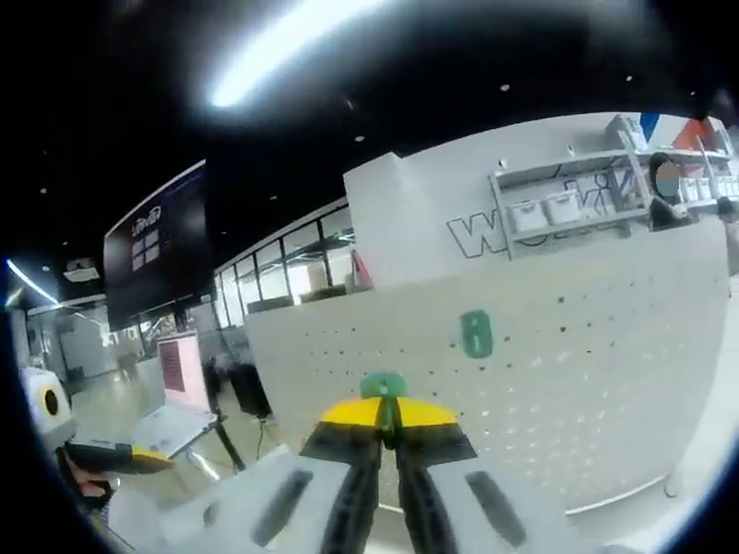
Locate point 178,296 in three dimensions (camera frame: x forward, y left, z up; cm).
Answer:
(42.2, 48.8, -3.1)

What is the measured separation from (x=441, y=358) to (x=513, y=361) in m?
0.07

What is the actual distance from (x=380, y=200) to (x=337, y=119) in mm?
1076

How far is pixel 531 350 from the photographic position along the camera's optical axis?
179 millimetres

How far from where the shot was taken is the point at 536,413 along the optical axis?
0.583 ft

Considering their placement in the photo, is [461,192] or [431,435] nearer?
[431,435]

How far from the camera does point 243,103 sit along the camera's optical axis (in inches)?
54.80

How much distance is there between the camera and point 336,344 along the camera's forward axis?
275 mm

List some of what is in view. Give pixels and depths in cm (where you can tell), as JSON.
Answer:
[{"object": "green hook", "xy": [383, 384], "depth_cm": 11.7}, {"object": "plate", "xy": [601, 382]}]

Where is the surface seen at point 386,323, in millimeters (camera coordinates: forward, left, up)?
(241, -1, -40)

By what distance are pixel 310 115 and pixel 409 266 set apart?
1888 millimetres

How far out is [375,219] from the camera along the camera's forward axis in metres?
2.78

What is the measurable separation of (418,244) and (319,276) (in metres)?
2.22

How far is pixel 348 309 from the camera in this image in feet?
0.86

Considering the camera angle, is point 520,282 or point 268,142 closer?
point 520,282

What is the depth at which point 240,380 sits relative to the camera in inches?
83.98

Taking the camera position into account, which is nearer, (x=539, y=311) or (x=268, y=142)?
(x=539, y=311)

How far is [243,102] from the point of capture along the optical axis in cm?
138.2
